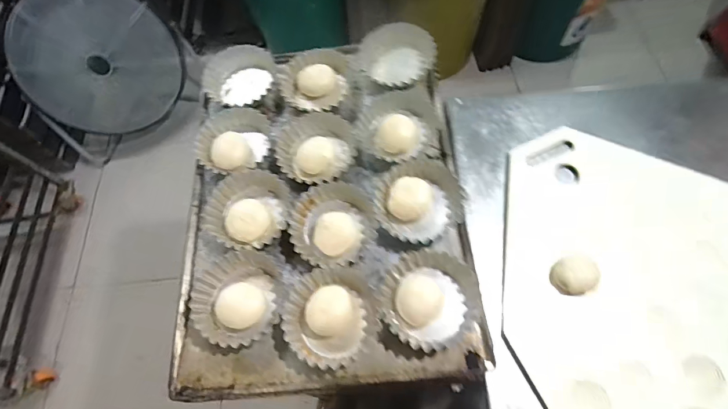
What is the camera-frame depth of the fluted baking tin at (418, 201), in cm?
45.3
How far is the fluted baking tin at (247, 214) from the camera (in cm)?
46.7
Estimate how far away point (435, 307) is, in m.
0.39
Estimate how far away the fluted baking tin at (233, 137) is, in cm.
50.9
